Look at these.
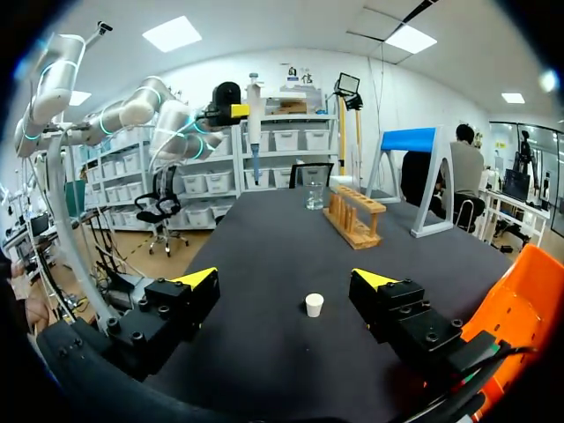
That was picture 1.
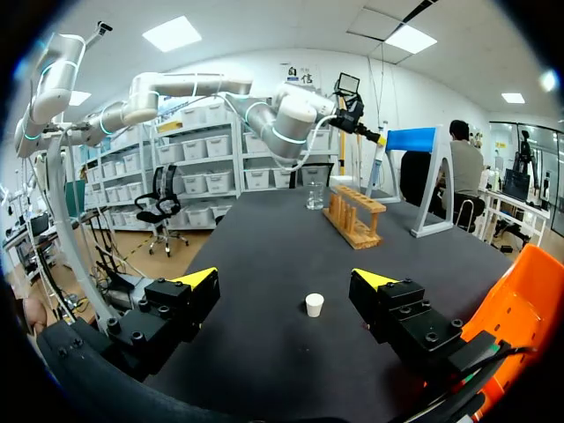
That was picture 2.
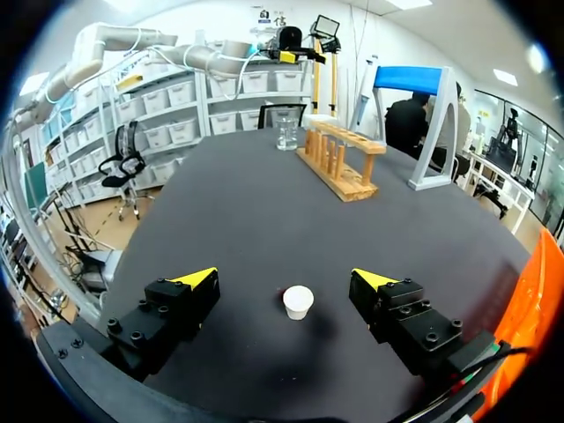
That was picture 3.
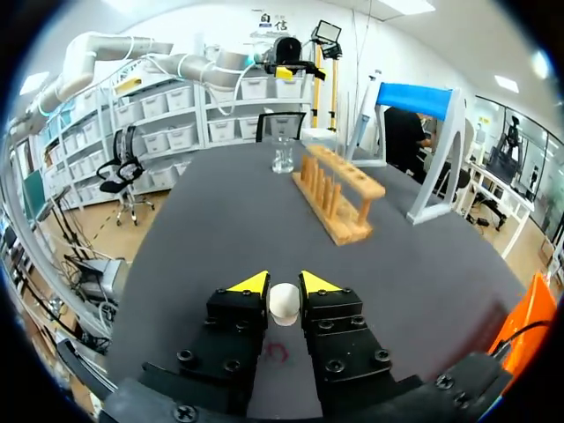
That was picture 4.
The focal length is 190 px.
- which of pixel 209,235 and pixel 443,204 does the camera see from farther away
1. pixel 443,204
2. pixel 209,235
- 1
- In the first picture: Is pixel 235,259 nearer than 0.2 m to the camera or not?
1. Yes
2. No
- 2
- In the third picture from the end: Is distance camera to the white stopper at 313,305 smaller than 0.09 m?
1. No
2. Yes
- 1
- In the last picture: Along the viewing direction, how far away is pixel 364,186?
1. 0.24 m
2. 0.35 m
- 1
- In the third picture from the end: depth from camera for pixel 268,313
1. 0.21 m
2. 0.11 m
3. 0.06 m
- 1
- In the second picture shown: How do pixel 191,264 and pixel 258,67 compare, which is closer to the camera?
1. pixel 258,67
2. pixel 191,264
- 2
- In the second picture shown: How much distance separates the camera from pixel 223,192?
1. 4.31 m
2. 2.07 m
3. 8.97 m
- 2
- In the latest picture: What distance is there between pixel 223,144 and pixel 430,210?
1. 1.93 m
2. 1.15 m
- 1
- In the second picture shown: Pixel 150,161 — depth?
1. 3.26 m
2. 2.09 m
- 2
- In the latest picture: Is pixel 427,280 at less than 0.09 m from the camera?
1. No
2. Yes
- 1
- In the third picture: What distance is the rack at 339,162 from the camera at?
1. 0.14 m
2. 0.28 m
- 2
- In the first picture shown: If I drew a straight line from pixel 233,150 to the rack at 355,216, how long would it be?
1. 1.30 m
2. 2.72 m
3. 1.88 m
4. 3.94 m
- 3
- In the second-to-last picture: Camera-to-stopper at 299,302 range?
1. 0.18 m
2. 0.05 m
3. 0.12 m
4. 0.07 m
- 3
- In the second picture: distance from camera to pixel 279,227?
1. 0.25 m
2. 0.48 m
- 2
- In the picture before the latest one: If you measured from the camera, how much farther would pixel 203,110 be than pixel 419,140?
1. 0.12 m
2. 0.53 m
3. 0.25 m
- 3
